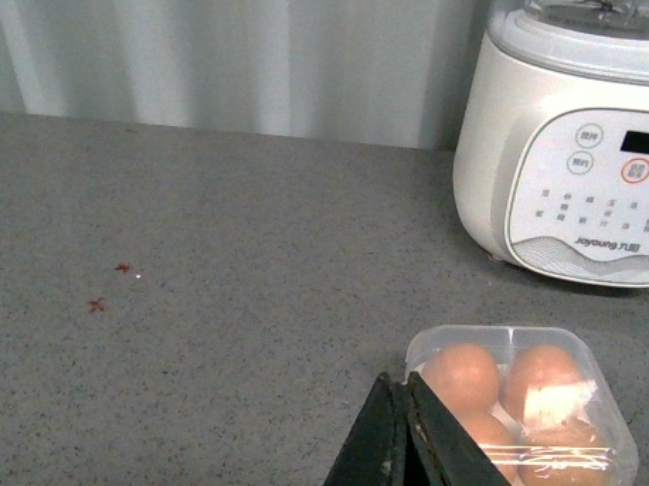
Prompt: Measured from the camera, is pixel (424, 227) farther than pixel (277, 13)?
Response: No

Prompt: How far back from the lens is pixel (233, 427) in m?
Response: 0.323 m

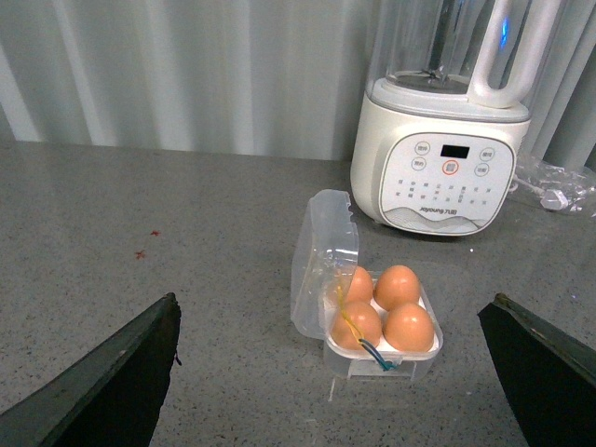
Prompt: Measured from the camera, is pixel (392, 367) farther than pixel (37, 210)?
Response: No

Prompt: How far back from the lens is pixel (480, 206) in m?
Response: 0.466 m

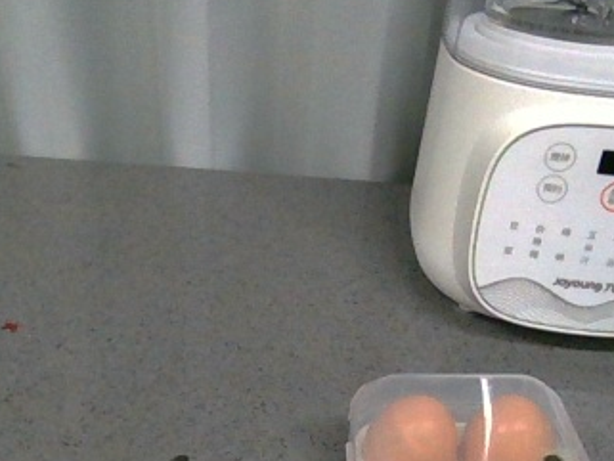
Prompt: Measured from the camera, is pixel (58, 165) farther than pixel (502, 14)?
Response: Yes

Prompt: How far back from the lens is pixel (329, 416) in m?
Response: 0.434 m

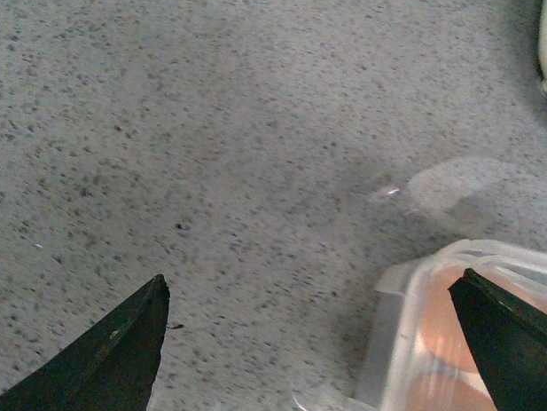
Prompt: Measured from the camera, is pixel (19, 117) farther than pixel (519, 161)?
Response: No

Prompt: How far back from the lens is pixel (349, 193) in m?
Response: 0.188 m

